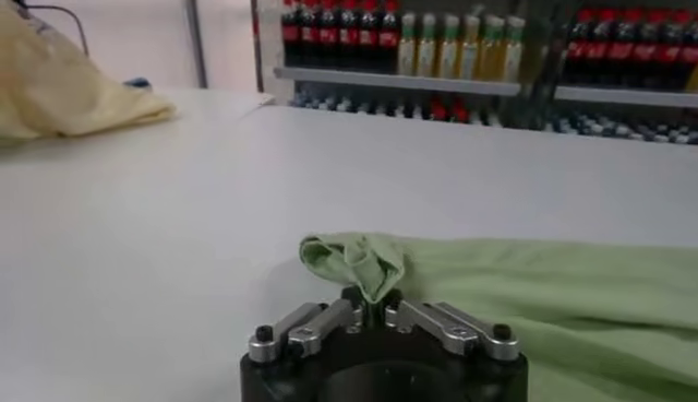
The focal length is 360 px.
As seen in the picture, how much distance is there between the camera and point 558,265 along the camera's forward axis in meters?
0.257

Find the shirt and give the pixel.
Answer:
(365, 263)

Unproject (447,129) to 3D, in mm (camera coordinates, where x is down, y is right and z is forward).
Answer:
(-114, 146, 530)

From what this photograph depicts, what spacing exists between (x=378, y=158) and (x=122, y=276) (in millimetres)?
285

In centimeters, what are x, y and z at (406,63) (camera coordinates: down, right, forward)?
(-50.9, 20.5, 128.2)

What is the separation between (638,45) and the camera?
1151 millimetres

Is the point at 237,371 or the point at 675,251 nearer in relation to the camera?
the point at 237,371

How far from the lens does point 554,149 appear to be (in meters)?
0.478

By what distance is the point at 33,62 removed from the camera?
0.417 m

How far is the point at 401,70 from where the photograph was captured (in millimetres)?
1294

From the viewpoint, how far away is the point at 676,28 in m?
1.122

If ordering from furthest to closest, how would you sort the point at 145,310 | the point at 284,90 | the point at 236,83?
the point at 236,83 → the point at 284,90 → the point at 145,310

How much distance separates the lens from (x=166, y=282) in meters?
0.235

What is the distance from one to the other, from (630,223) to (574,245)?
0.089 m

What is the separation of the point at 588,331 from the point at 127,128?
0.549 m

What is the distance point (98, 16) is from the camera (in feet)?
6.412

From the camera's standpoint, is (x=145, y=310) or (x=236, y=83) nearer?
(x=145, y=310)

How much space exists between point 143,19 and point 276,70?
1.118 meters
